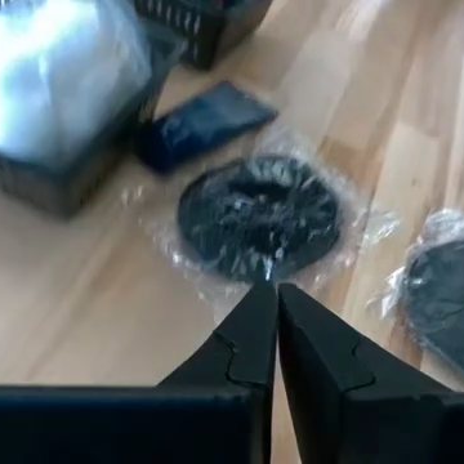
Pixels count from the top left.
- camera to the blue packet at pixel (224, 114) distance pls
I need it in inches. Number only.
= 9.7
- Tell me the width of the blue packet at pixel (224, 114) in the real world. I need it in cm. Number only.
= 3.0
